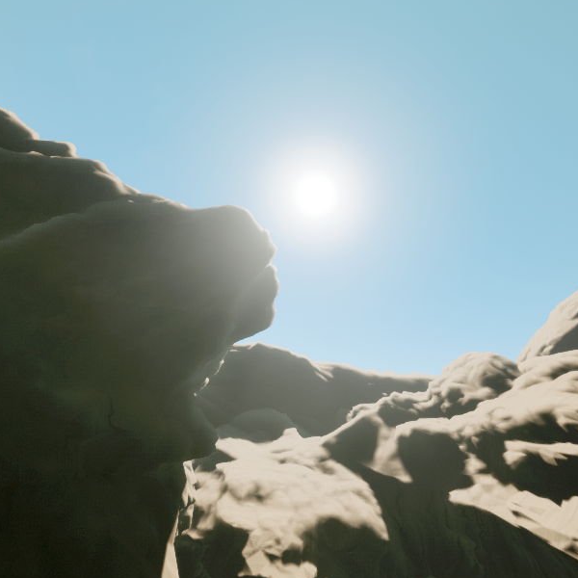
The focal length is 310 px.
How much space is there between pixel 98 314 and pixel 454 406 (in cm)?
3483

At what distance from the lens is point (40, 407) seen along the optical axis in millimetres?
12055

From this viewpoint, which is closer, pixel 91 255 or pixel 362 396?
pixel 91 255

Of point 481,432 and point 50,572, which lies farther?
point 481,432

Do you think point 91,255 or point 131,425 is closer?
point 131,425

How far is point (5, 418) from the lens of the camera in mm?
10919

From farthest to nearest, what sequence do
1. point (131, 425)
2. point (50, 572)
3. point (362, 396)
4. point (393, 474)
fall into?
point (362, 396), point (393, 474), point (131, 425), point (50, 572)

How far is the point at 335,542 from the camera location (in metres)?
23.2

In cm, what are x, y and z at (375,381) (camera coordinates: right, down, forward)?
(1876, 2031, 6792)

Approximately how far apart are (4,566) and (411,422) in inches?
1209

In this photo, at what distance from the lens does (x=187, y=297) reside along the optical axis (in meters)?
18.4

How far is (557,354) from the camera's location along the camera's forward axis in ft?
97.4

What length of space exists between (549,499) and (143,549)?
21.9 metres

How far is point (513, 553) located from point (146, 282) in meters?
27.7

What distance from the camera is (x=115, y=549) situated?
1042 cm

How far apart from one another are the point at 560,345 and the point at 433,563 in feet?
193

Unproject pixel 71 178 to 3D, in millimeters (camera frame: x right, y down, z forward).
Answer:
(-16201, -8211, 22709)

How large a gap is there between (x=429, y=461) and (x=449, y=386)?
1020cm

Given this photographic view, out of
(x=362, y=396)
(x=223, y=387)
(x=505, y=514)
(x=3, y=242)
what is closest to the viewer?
(x=3, y=242)

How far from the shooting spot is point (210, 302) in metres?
19.6

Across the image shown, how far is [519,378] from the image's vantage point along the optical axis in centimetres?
3048

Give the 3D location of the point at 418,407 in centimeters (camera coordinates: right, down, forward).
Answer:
(1547, 1412, 3729)

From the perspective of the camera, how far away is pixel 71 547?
958 centimetres
